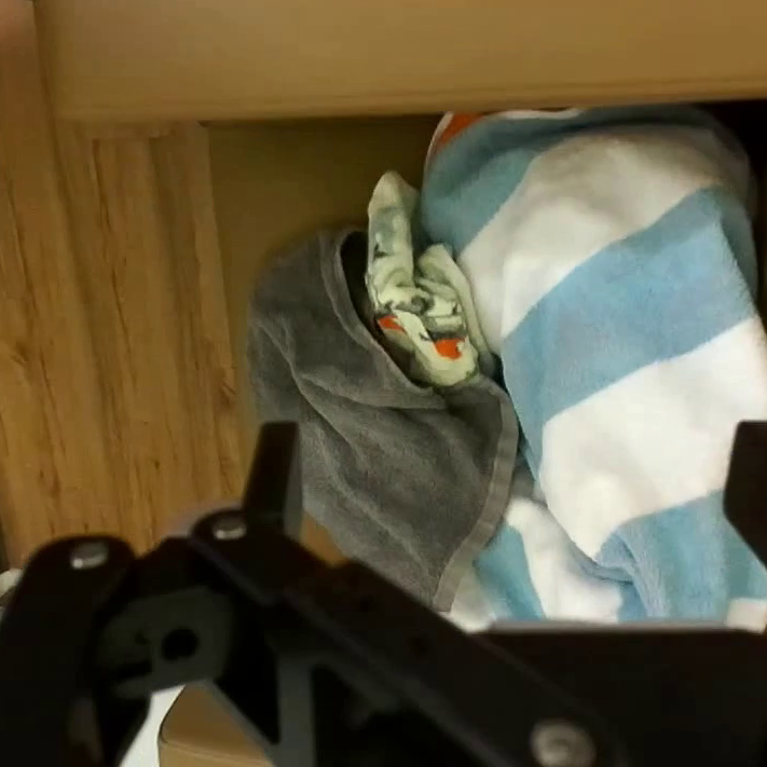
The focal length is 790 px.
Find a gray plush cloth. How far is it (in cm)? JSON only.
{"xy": [408, 444], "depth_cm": 70.1}
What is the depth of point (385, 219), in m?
0.672
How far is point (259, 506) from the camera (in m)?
0.125
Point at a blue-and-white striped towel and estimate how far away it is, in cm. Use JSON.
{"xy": [586, 202], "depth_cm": 61.2}
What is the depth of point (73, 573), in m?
0.104
